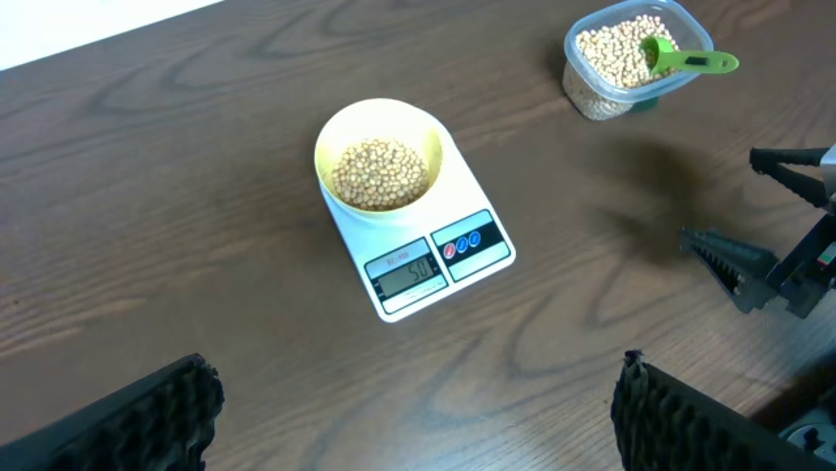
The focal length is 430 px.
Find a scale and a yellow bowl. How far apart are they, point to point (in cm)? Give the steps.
Scale: pixel (427, 247), depth ≈ 42.4 cm
Yellow bowl: pixel (379, 118), depth ≈ 41.6 cm
Gap in the image plane ≈ 13.5 cm
Depth gap = 42.4 − 41.6 = 0.8 cm
Straight-line distance = √(gap in the image plane² + depth gap²) = √(13.5² + 0.8²) = 13.5 cm
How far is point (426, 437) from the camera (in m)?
0.381
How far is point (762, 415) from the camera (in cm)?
40.3
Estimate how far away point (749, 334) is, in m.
0.429
